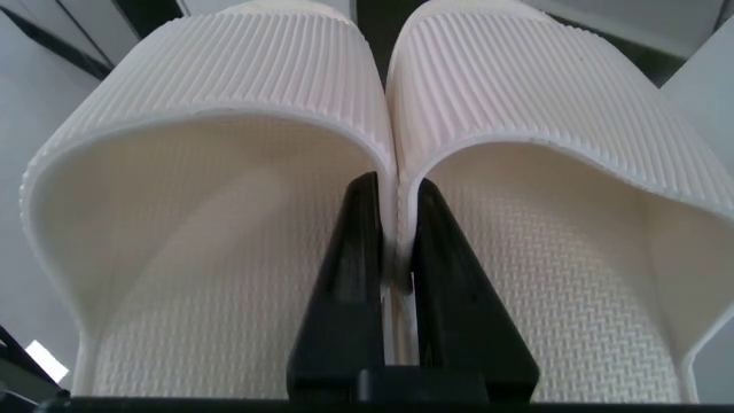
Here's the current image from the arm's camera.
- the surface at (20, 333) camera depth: 864 mm.
